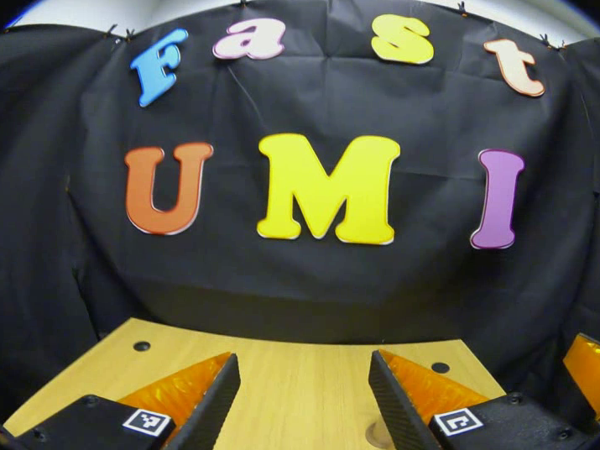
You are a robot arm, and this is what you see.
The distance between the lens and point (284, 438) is nineteen centimetres.
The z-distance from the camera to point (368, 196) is thirty-four centimetres.
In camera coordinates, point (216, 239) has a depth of thirty-seven centimetres.
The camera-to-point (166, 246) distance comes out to thirty-nine centimetres.
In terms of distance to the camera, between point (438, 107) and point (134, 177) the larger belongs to point (134, 177).
